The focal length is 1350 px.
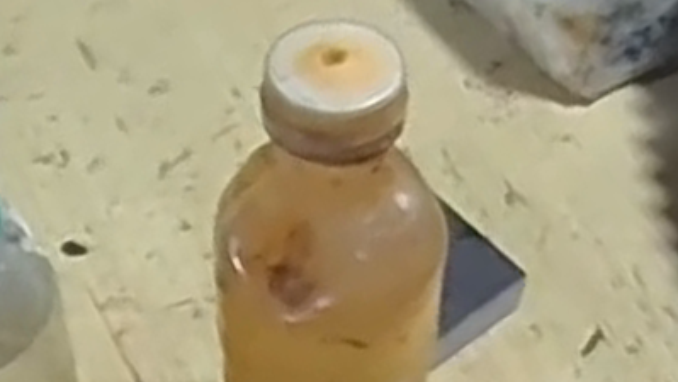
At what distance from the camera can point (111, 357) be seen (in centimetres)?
54.8

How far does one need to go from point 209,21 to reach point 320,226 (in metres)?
0.301

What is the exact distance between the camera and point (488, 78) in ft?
2.201

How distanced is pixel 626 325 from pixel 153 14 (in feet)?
0.909

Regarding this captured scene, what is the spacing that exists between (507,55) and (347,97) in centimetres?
32.5

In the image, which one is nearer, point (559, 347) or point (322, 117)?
point (322, 117)

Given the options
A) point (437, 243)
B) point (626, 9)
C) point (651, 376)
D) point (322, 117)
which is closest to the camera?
point (322, 117)

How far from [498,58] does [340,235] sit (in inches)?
11.88

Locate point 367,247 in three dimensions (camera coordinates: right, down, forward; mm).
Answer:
(8, 16, 397)

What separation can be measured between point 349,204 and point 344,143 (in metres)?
0.031

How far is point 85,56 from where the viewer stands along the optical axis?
66.2 cm

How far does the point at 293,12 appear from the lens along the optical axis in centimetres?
68.7

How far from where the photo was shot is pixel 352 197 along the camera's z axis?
0.394m

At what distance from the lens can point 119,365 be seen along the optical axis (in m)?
0.546

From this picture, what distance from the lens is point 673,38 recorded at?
64.5cm

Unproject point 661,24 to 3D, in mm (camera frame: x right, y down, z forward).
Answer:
(147, -76, 639)

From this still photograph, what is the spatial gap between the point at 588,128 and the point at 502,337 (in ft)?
0.431

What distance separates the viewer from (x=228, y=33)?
2.191 ft

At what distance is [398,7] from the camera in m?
0.698

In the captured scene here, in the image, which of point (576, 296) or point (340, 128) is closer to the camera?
point (340, 128)

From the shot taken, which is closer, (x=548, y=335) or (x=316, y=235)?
(x=316, y=235)

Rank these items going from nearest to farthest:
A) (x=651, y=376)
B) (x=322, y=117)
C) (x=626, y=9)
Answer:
(x=322, y=117), (x=651, y=376), (x=626, y=9)

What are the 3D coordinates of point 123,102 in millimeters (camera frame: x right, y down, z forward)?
(-103, -42, 643)
